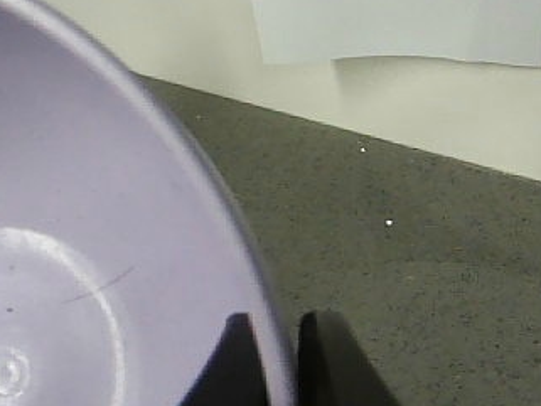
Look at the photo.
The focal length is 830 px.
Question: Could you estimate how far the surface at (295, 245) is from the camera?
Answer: roughly 25.0in

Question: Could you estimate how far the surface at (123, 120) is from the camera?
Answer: roughly 5.1in

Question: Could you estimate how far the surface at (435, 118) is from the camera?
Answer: roughly 25.5in

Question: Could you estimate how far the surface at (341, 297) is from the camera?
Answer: roughly 23.2in

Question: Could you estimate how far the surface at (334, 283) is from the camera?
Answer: roughly 23.6in

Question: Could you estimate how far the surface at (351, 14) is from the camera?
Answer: roughly 22.5in

